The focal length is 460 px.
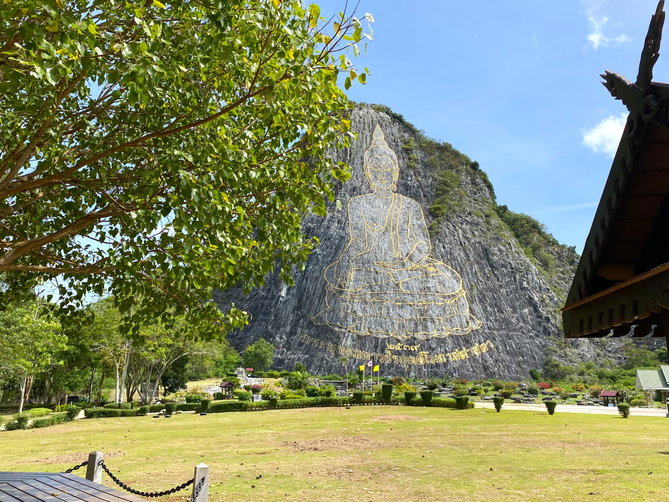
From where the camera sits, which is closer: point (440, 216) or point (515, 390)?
point (515, 390)

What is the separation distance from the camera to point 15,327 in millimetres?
23387

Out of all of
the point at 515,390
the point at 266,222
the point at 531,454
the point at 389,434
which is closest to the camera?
the point at 266,222

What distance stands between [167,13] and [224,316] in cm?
419

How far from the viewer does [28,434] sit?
19.3 metres

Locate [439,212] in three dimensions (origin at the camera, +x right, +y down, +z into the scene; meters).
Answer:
(13.95, -5.08, 60.38)

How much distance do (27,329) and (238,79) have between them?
79.0 feet

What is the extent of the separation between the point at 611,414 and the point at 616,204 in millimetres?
23161

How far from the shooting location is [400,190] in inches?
2441

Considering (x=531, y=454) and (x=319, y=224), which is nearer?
(x=531, y=454)

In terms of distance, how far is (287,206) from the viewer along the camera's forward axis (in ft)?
21.6

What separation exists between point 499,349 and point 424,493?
144 ft

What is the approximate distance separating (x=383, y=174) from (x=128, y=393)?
37.1 m

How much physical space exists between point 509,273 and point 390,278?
16.4 metres

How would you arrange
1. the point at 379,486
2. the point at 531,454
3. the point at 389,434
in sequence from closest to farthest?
the point at 379,486
the point at 531,454
the point at 389,434

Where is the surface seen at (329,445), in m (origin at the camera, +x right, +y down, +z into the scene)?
(-0.14, 5.45, 12.85)

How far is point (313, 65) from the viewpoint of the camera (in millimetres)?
5133

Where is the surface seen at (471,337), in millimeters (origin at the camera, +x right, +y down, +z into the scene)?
(14304, 8988, 47732)

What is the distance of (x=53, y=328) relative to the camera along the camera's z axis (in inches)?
988

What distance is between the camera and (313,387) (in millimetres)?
31572

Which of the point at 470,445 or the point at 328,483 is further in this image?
the point at 470,445

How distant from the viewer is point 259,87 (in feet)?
17.2

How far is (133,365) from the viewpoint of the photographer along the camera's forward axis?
34516mm
